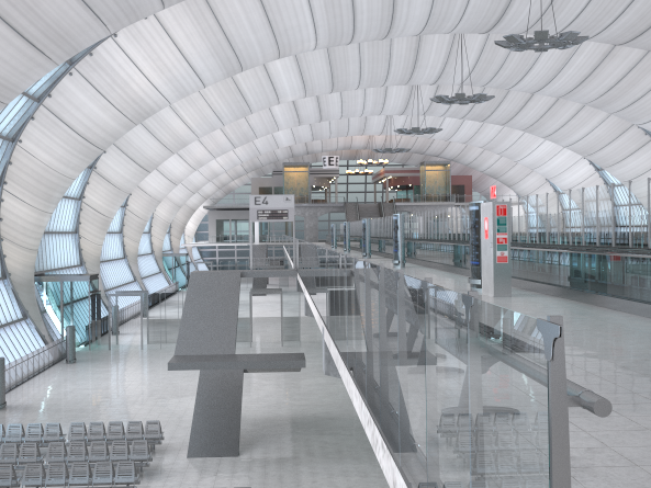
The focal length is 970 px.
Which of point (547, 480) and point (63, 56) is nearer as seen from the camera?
point (547, 480)

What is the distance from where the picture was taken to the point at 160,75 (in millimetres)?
46457

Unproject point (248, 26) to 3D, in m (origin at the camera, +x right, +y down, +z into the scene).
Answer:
(-3.62, -10.25, 45.69)

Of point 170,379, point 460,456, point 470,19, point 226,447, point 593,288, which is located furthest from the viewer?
point 470,19

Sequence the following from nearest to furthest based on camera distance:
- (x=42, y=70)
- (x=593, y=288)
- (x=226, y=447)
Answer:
(x=593, y=288) < (x=226, y=447) < (x=42, y=70)

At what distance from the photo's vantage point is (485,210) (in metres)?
19.0

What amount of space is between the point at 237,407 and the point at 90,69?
2080cm

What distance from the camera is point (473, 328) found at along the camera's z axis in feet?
10.5

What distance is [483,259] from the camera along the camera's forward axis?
1929 centimetres

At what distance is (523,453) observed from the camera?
2.58 metres

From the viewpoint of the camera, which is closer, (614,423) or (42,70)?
(614,423)

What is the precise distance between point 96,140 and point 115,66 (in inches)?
199

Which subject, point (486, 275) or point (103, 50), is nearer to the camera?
point (486, 275)

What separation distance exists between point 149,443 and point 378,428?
2224 cm

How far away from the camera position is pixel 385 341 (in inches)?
229

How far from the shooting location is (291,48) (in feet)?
163

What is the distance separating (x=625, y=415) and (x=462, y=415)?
3665 mm

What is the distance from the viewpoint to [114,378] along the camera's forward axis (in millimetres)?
42414

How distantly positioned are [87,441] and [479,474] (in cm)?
2623

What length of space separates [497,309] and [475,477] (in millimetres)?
677

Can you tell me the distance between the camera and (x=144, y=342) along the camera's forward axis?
5308 centimetres

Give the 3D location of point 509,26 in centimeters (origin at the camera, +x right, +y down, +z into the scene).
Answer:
(968, -1141, 5081)

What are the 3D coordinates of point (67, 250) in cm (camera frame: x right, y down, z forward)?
(-1663, 42, 6284)
